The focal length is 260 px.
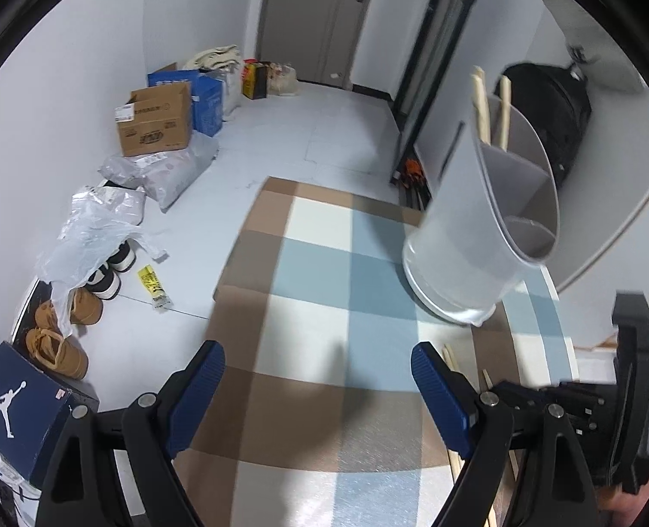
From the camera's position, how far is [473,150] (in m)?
0.137

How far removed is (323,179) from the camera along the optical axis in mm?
1016

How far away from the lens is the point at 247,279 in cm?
20.3

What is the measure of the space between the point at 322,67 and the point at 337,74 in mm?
152

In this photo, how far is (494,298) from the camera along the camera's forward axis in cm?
18.5

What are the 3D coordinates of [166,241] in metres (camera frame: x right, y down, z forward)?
(-0.474, -0.072, 0.691)

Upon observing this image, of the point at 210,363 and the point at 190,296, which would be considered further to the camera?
the point at 190,296

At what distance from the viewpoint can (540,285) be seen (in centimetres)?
28.6

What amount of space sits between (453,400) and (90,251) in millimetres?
712

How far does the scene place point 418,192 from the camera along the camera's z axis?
1029mm

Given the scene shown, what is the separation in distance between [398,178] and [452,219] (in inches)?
37.61

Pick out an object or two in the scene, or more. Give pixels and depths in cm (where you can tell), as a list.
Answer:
- holder [480, 232]: 15.0 cm
- blue shoe box [21, 408]

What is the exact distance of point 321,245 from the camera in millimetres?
241

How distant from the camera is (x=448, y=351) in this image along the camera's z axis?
19.9 centimetres

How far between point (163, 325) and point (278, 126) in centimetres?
113.1

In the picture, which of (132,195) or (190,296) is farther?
(132,195)

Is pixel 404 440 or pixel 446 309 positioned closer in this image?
pixel 404 440

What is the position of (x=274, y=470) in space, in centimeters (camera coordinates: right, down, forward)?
(-2.9, 12.5, 12.2)
